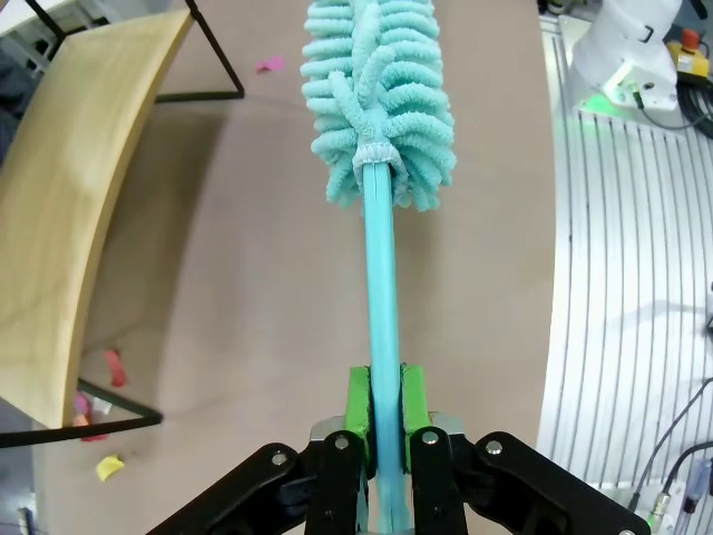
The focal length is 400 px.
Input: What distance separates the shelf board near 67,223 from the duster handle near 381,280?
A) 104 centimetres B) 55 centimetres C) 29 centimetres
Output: C
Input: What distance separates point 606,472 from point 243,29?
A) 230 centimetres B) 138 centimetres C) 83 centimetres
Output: C
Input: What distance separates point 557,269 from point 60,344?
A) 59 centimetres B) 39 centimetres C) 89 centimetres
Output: A
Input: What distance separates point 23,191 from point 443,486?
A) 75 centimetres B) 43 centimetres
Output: B
